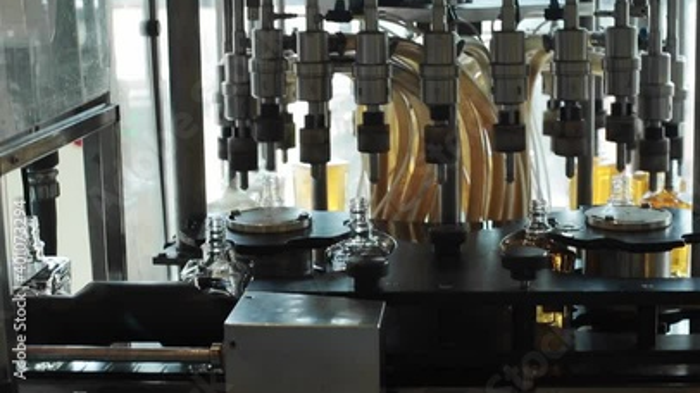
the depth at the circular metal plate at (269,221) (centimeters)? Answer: Approximately 279 centimeters
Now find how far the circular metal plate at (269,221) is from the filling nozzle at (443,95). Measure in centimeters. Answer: Approximately 35 centimeters
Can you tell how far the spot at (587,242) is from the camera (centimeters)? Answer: Approximately 271 centimeters
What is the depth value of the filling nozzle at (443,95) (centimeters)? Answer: Approximately 273 centimeters
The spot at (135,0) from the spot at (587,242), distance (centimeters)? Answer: Approximately 149 centimeters
